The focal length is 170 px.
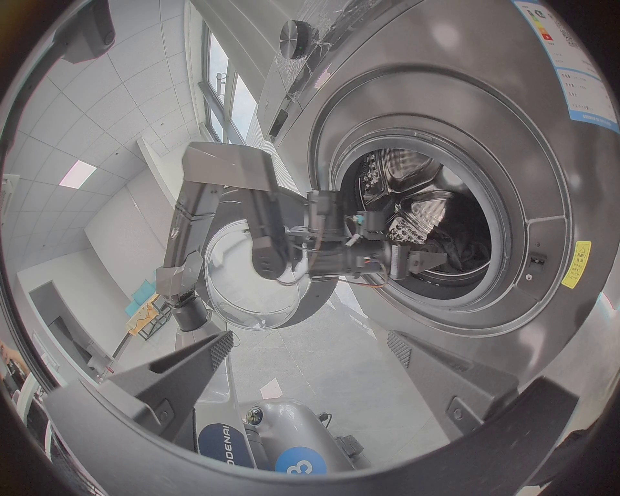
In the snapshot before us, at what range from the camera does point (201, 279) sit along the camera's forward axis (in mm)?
436

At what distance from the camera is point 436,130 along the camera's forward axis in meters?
0.118

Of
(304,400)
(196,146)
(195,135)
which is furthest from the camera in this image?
(195,135)

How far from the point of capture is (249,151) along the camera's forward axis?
0.196 metres

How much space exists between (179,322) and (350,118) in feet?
1.697

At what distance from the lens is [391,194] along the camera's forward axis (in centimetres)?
55.5

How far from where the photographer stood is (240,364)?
0.766 meters

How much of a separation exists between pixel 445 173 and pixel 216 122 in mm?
3650

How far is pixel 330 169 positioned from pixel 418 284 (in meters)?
0.305

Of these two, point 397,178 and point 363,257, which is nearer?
point 363,257

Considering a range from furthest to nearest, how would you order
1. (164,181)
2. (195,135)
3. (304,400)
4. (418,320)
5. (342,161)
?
(195,135)
(164,181)
(304,400)
(418,320)
(342,161)

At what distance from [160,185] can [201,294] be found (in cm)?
301.0

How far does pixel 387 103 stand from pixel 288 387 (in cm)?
85.4

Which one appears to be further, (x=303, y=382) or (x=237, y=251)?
(x=303, y=382)

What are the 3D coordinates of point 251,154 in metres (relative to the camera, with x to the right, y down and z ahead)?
(-0.078, -0.124, 0.197)

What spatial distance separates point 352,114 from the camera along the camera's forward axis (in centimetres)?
18.0

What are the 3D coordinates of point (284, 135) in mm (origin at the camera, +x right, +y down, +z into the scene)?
(-56, -247, 324)

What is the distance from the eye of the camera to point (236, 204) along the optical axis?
36.8 centimetres

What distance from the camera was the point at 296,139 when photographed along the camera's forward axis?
0.306 metres

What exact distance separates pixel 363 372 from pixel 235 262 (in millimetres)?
554

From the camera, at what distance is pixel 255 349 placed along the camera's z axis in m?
0.827

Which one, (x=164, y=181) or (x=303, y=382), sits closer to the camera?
(x=303, y=382)

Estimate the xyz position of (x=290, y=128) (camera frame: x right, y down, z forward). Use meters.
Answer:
(-0.040, -0.240, 0.292)
